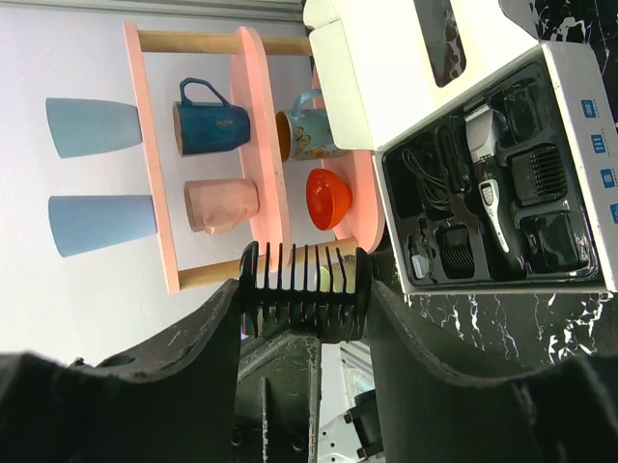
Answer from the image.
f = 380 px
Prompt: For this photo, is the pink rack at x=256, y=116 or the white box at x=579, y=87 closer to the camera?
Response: the white box

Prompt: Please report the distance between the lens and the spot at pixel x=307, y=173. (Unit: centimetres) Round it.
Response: about 85 centimetres

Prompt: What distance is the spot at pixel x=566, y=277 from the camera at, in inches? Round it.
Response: about 13 inches

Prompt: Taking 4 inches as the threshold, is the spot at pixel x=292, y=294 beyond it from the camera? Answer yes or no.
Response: yes

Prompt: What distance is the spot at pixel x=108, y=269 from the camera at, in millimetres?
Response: about 701 millimetres

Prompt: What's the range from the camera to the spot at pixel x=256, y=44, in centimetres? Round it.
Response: about 55 centimetres

